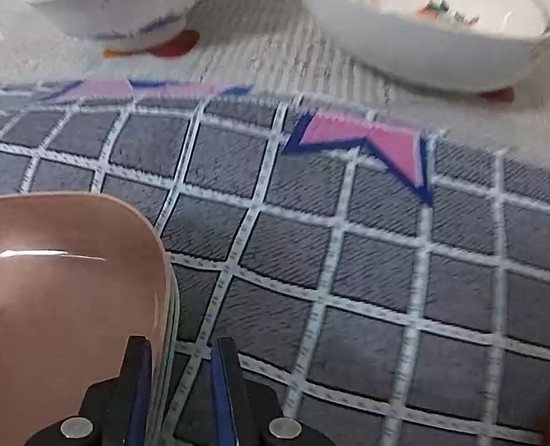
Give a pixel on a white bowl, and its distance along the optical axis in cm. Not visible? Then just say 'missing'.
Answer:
(427, 12), 29.7 cm
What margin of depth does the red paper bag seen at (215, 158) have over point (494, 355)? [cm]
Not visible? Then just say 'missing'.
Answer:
missing
